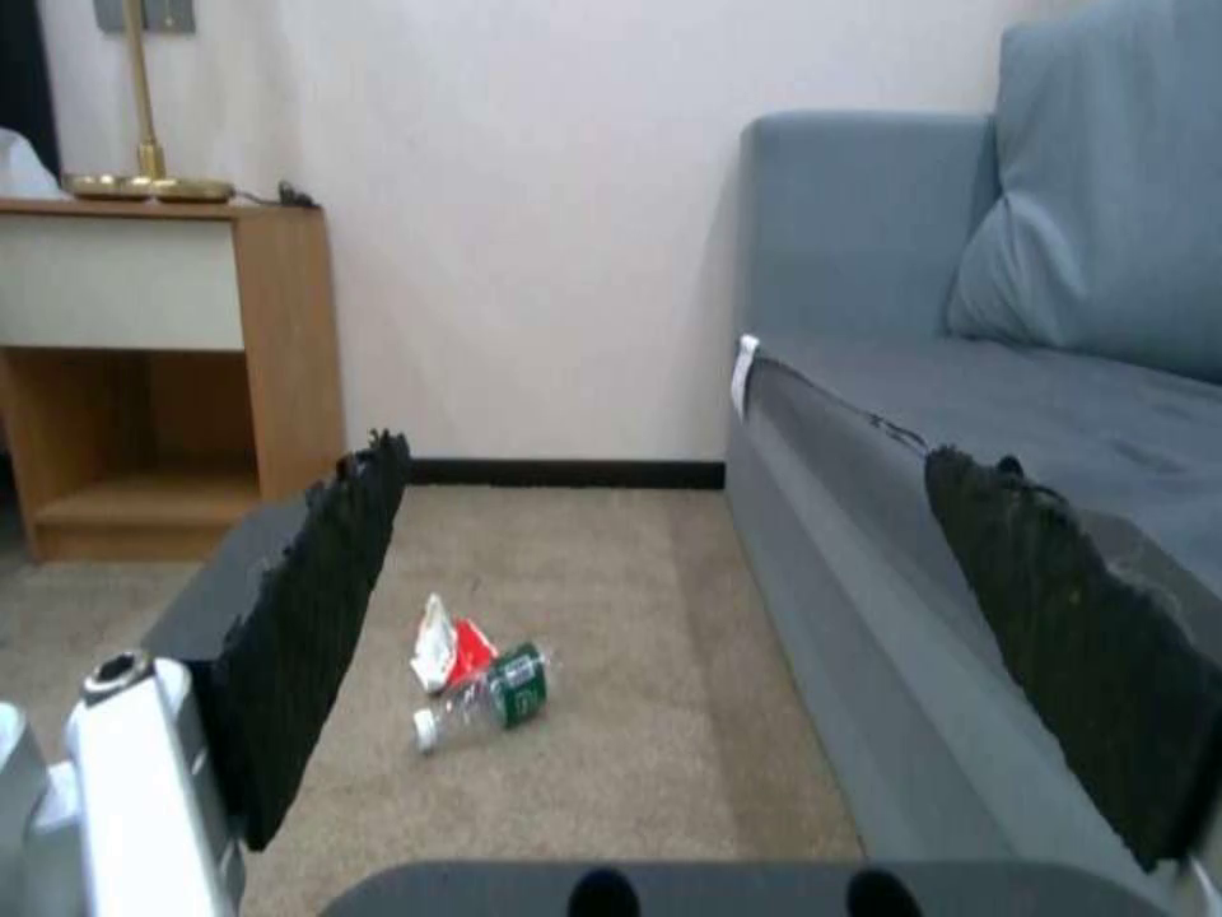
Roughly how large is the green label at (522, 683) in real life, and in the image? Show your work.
True size ≈ 6.2 cm
Edges: (493, 694), (545, 676)
Size in the image = √((545 − 493)² + (694 − 676)²) = 55 px
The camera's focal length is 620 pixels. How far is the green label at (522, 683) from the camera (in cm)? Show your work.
Distance from the camera = focal length × true size / size in the image = 620 × 6.2 / 55 = 69.9 cm
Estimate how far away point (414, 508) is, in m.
1.262
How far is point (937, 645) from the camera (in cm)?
44.3
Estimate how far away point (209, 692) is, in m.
0.071
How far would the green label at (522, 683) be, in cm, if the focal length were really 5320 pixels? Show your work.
Distance from the camera = focal length × true size / size in the image = 5320 × 6.2 / 55 = 599.7 cm
